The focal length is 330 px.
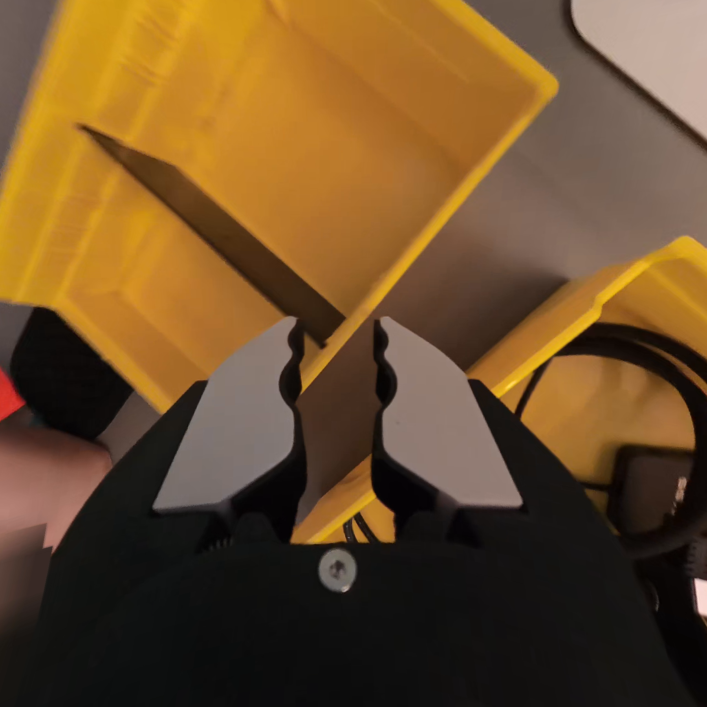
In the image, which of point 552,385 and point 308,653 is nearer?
point 308,653

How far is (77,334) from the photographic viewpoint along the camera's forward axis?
306 mm

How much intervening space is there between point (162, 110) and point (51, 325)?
23.7 centimetres

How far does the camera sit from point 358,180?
23.0 centimetres

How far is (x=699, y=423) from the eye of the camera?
0.177 m

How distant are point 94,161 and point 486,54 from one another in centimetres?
23.5

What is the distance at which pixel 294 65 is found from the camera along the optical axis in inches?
8.69

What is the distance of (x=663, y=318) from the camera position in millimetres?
168

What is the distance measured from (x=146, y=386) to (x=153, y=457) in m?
0.210

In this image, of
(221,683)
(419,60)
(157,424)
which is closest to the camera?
(221,683)

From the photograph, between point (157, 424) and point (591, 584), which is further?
point (157, 424)

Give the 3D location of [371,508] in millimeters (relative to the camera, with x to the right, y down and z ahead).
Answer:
(15, 132, 288)

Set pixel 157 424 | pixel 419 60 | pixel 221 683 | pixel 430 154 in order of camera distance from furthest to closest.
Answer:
pixel 430 154 > pixel 419 60 > pixel 157 424 > pixel 221 683

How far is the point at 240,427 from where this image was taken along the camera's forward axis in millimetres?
80

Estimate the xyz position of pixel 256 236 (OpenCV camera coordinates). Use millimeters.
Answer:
(-79, -95, 257)

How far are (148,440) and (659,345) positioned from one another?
230mm

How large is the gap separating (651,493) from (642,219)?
17.1 cm

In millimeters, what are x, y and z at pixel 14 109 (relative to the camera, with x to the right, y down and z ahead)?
(-312, -225, 282)

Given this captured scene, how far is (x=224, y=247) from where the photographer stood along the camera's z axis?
0.625 ft

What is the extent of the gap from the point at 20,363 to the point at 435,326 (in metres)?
0.417

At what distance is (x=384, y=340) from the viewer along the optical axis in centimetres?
11.4

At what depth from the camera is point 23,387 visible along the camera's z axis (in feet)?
1.100

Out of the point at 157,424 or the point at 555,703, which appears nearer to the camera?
the point at 555,703
